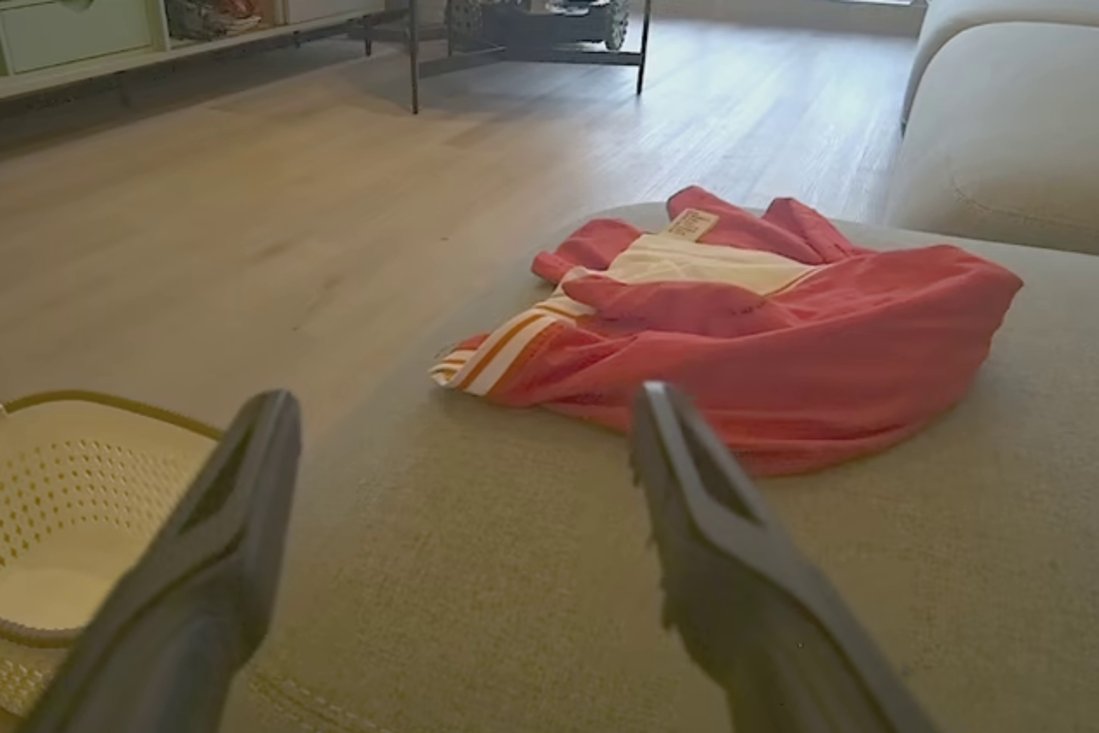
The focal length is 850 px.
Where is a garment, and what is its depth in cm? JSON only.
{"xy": [816, 335], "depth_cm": 31.9}
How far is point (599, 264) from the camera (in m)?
0.491
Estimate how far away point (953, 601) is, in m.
0.266
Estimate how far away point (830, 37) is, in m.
3.482
